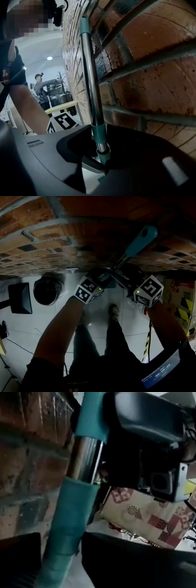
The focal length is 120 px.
1. Tell me the distance between the camera and the surface at (12, 439). Measure in cm.
6.3 centimetres.
2. Can you estimate how far the teal sleeve at (63, 533) is from the surface at (30, 438)? Measure in cm.
8.4 centimetres.
3. Camera distance of the surface at (14, 497)? Measure in cm.
9.0 centimetres.
4. what is distance between the surface at (12, 439) and the surface at (21, 449)
Measure in cm.
1.4 centimetres.
